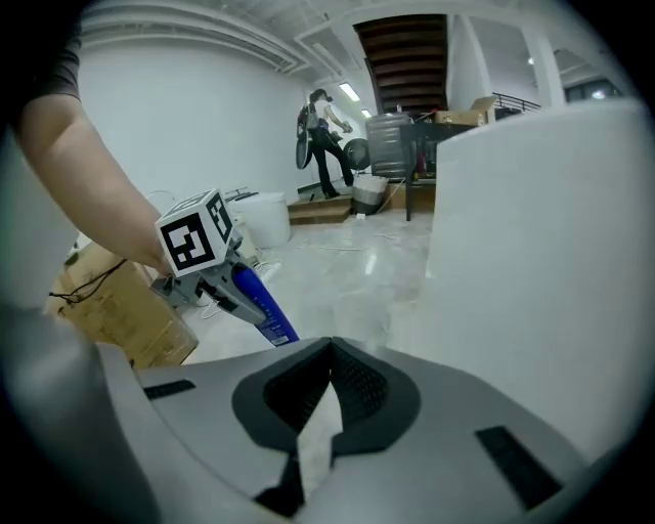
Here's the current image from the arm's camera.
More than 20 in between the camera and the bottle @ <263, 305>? nope
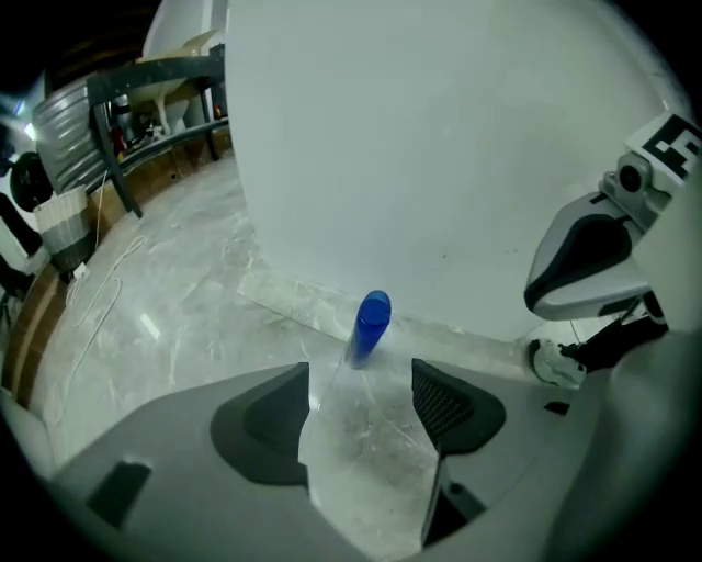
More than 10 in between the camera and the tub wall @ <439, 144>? nope
